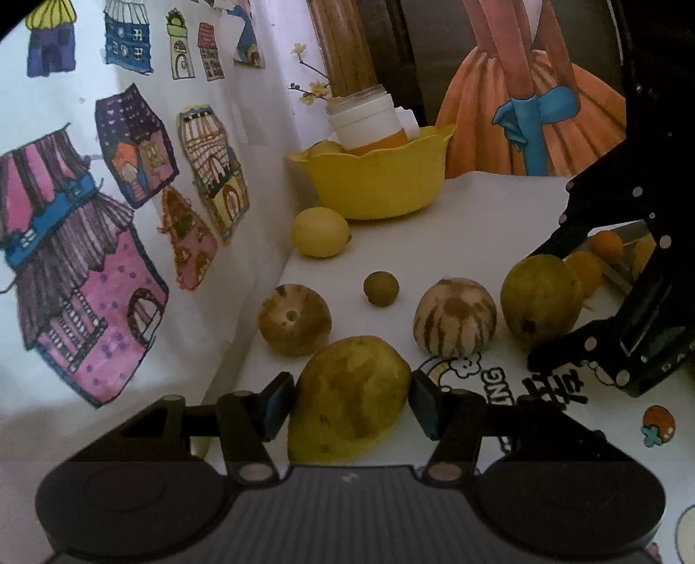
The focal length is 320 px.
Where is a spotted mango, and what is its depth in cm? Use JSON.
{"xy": [348, 399], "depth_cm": 12.5}
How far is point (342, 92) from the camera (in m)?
0.430
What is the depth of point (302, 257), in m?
0.353
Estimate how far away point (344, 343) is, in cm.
14.2
